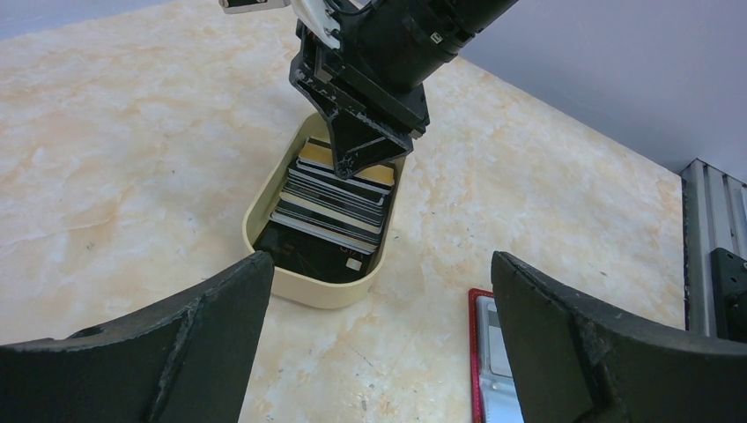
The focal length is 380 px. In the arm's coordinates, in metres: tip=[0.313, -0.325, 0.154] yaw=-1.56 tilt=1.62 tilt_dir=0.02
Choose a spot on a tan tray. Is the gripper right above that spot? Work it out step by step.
Tan tray: at (304, 290)
Spot straight below the gripper: (336, 383)
Error right in the image ≈ -0.029 m
Error up in the image ≈ 0.051 m
Image right, in the arm's axes = (cos(yaw), sin(yaw)) = (cos(-1.56), sin(-1.56)) = (0.011, -1.000)
Image up, in the arm's axes = (-sin(yaw), cos(yaw)) = (1.000, 0.011)
Move = error right × image right + error up × image up = -0.029 × (0.011, -1.000) + 0.051 × (1.000, 0.011) = (0.051, 0.030) m
New position = tip + move = (0.313, -0.325) + (0.051, 0.030) = (0.364, -0.295) m
Length of the move = √(0.051² + 0.030²) = 0.059 m
Lined up (within 0.02 m)? 0.059 ≥ 0.02, so no
